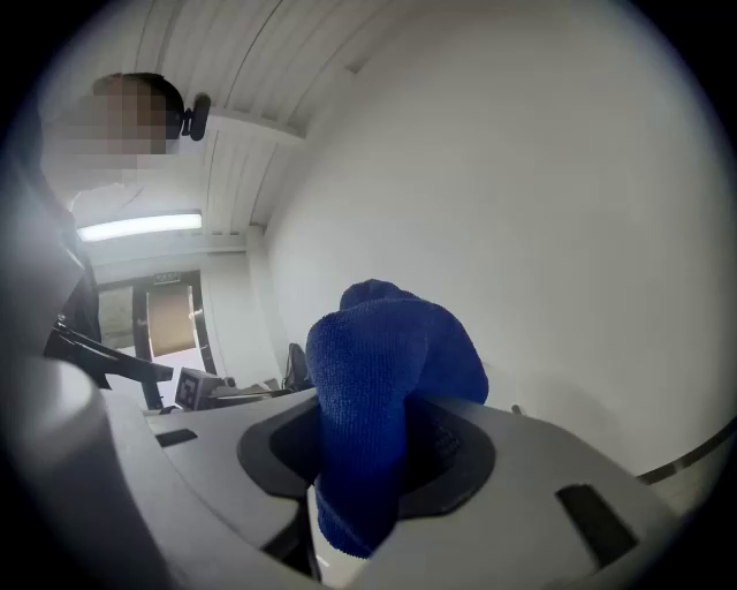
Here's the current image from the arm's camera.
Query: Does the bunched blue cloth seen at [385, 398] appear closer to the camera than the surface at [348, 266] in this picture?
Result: yes
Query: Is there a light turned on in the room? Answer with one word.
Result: Yes
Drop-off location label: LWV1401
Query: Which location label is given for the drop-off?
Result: The drop-off location label is LWV1401.
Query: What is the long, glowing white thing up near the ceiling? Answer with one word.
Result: Light
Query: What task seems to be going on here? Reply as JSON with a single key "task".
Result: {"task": "holding a piece of cloth with a gripper"}
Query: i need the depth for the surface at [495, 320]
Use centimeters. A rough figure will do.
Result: about 39 cm
